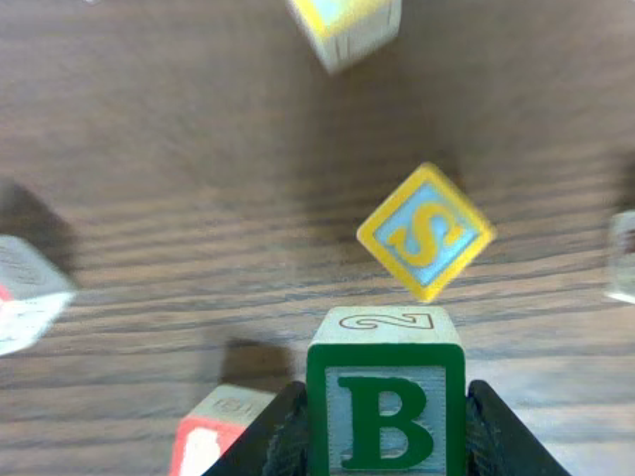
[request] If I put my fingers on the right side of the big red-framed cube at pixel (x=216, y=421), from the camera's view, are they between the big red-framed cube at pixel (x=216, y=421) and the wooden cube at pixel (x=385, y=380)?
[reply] Yes
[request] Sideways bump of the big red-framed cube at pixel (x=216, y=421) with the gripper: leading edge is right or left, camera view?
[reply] Left
